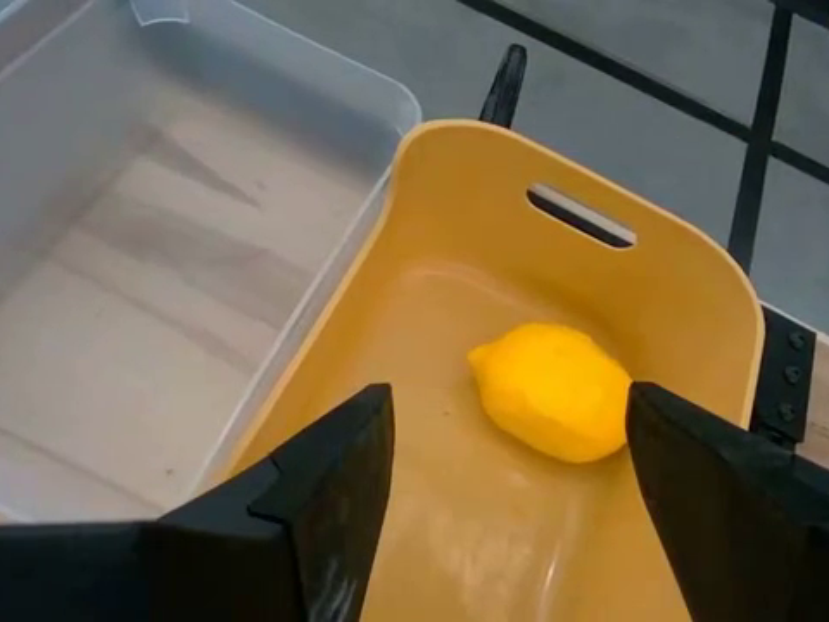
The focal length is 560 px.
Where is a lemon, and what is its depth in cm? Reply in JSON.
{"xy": [553, 396], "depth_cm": 20.8}
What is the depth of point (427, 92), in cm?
144.8
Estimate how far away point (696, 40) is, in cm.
182.9
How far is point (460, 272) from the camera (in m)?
0.259
